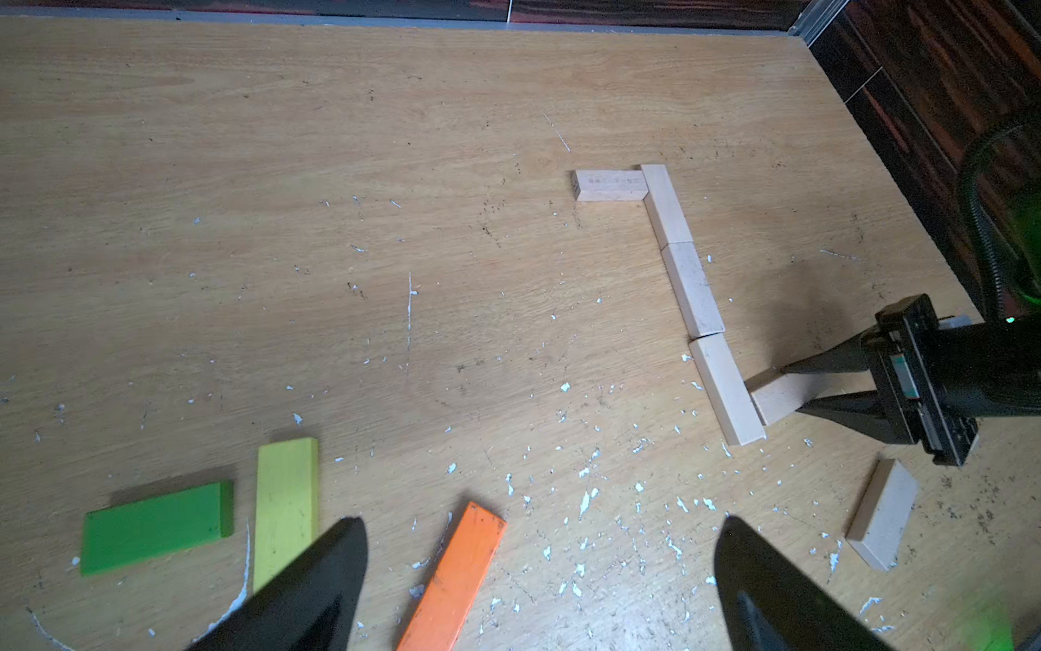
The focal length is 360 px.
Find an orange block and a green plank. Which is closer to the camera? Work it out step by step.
Orange block: at (450, 595), depth ≈ 22.1 cm
Green plank: at (160, 525), depth ≈ 20.1 cm
Comparison: 20.1 < 22.1
Closer to the camera: green plank
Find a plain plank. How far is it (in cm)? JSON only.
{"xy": [710, 351], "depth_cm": 32.6}
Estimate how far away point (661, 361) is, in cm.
32.6
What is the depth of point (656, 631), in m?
0.253
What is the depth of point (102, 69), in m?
0.291
